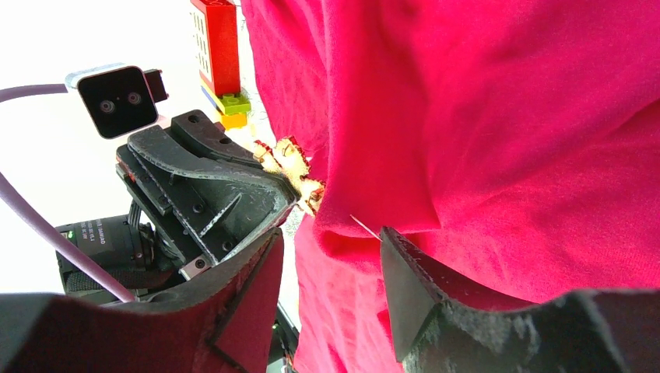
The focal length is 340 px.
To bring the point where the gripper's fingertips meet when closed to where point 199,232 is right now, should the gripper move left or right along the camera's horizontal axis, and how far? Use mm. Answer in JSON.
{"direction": "left", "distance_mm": 78}

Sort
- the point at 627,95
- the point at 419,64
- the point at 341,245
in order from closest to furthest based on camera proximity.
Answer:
the point at 627,95
the point at 419,64
the point at 341,245

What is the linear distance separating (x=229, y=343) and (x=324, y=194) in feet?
0.300

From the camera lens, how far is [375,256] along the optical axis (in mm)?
195

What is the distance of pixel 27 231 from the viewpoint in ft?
1.804

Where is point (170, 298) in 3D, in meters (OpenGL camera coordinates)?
(-0.034, -0.023, -0.071)

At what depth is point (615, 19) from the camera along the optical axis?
99mm

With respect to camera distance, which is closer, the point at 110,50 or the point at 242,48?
the point at 242,48

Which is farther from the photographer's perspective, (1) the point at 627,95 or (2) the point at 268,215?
(2) the point at 268,215

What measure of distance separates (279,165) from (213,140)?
0.072m

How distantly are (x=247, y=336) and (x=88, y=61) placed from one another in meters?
0.578

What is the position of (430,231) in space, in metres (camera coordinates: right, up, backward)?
(0.055, -0.024, -0.191)

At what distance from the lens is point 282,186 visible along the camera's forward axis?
0.526 ft

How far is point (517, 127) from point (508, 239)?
5.1 centimetres

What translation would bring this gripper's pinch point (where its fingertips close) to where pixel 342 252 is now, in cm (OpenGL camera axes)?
(0.6, -1.6, -3.8)

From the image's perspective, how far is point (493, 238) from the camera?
15.7 cm

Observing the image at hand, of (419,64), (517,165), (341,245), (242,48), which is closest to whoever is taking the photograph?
(517,165)

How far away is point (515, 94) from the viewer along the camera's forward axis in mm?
130

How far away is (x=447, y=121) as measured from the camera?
6.28 inches

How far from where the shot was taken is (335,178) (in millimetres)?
156

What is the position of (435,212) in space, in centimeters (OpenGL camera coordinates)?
(5.5, -1.2, -18.1)

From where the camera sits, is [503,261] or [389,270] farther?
[503,261]

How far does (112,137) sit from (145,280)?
0.114 meters

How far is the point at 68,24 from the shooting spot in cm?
46.3

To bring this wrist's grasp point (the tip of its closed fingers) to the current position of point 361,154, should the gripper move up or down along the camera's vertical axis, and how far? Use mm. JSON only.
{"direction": "up", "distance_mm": 35}

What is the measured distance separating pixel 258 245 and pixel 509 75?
11.5 centimetres

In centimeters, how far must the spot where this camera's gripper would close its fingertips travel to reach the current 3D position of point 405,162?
5.4
